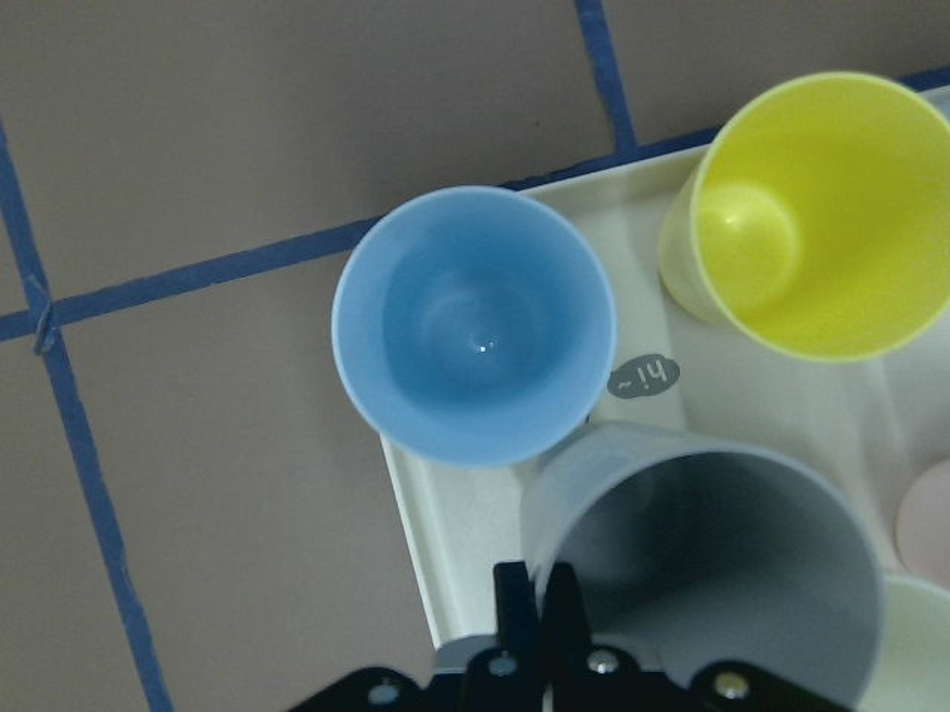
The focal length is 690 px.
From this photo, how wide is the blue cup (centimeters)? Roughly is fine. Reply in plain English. For the blue cup, the width is 8 cm.
